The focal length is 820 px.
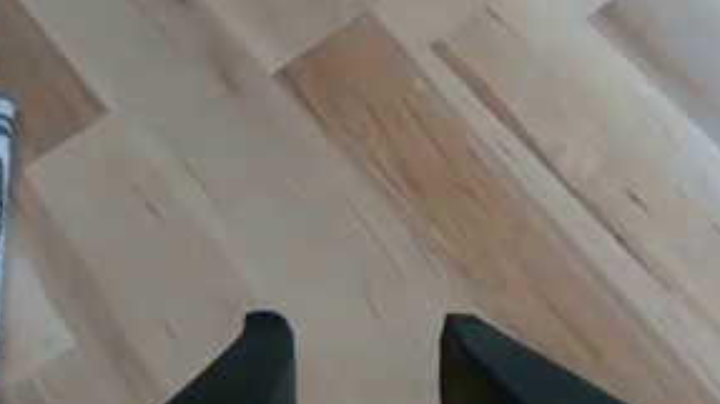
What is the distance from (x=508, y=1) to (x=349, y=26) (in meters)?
0.051

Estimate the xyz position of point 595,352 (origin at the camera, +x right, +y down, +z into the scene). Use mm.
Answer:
(62, 40, 220)

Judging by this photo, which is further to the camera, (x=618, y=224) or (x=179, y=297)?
(x=618, y=224)

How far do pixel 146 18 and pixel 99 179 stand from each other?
0.054 meters

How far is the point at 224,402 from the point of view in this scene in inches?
2.93

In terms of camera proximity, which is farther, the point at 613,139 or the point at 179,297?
the point at 613,139

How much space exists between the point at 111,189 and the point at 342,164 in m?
0.065

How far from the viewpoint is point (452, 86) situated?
0.804 ft

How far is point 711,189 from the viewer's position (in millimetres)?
243

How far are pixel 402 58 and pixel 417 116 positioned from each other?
2.0 cm

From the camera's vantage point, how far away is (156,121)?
23.0cm

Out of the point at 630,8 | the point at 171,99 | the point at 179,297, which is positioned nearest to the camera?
the point at 179,297

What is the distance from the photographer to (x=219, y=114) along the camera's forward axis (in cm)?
23.3

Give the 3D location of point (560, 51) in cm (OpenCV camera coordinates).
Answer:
(6.1, -4.6, 25.4)

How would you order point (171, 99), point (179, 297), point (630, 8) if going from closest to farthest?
1. point (179, 297)
2. point (171, 99)
3. point (630, 8)

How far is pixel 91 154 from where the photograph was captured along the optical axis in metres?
0.224

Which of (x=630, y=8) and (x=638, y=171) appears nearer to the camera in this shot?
(x=638, y=171)

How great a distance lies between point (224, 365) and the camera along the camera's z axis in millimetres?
85

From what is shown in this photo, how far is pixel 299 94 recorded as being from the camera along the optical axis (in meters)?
0.238

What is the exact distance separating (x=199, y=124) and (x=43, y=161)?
0.147 ft

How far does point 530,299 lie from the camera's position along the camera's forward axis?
223 millimetres

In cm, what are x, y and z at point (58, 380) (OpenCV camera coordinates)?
(-7.7, 4.5, 20.0)

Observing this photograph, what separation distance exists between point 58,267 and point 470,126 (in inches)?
4.84
